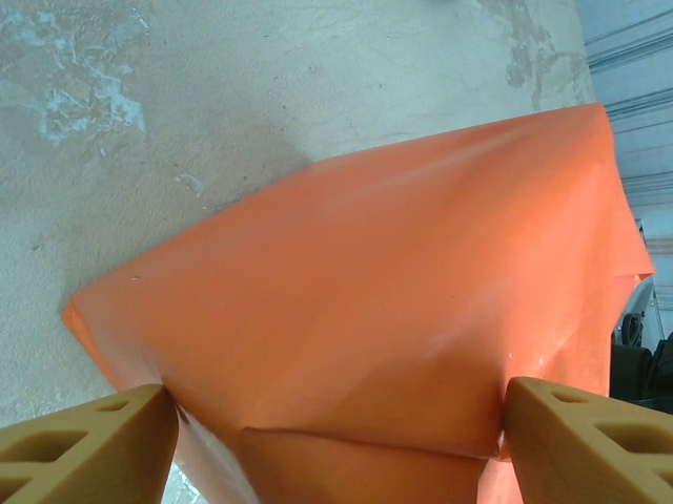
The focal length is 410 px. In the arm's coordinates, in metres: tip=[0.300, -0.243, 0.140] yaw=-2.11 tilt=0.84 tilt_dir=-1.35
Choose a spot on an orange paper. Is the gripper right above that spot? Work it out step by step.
Orange paper: at (342, 324)
Going straight down, the gripper lands at: (335, 398)
Gap right in the picture ≈ -0.006 m
Gap up in the picture ≈ 0.017 m
Picture right, in the arm's axes = (cos(yaw), sin(yaw)) = (cos(-2.11), sin(-2.11)) = (-0.513, -0.858)
Picture up, in the arm's axes = (-sin(yaw), cos(yaw)) = (0.858, -0.513)
Move = gap right * picture right + gap up * picture up = -0.006 * (-0.513, -0.858) + 0.017 * (0.858, -0.513) = (0.018, -0.004) m
Goal = tip + move = (0.300, -0.243) + (0.018, -0.004) = (0.318, -0.247) m
Length of the move = sqrt(0.018^2 + (-0.004)^2) = 0.018 m
Lined up (within 0.02 m)? 0.018 < 0.02, so yes
